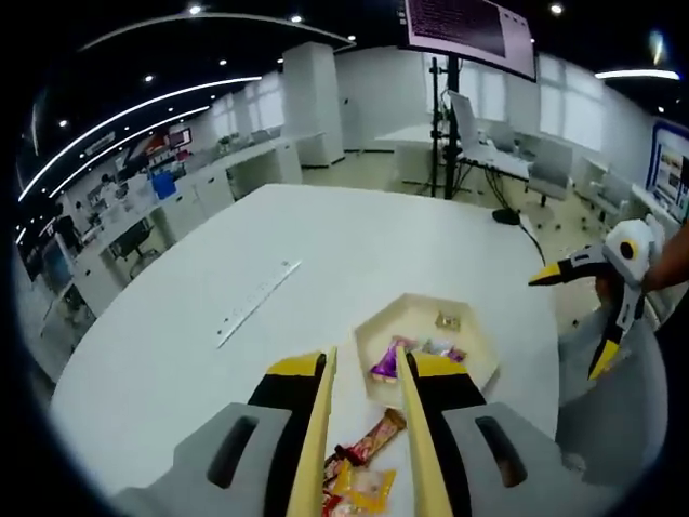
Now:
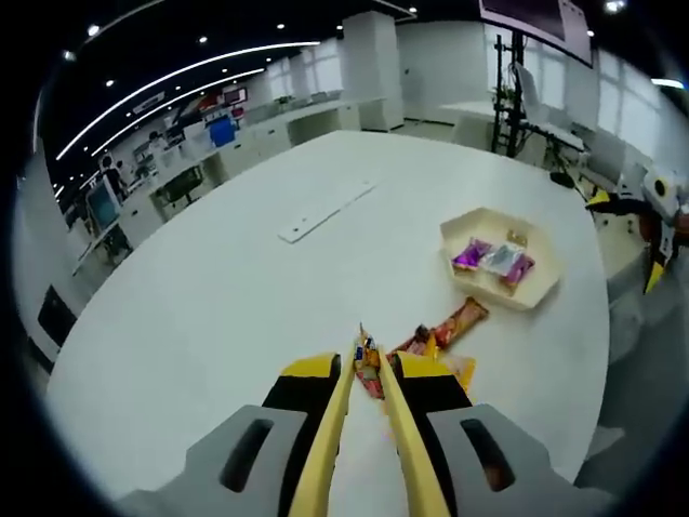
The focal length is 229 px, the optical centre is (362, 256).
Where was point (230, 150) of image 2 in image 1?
[173, 204]
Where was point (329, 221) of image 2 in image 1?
[250, 320]
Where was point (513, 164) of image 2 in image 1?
[450, 209]
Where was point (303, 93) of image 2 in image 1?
[246, 130]
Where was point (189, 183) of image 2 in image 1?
[139, 235]
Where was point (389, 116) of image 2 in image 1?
[329, 150]
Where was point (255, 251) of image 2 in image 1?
[188, 355]
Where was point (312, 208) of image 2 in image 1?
[234, 301]
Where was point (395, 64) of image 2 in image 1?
[334, 95]
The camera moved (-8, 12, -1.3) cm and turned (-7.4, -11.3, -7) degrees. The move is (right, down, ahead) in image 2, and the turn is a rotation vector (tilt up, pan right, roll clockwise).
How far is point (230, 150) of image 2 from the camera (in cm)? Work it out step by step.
In image 1: (173, 204)
Lens distortion: too large to triangulate
Estimated depth ≈ 174.5 cm
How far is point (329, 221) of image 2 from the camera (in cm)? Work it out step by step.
In image 1: (250, 320)
Lens distortion: too large to triangulate
Estimated depth ≈ 45.9 cm
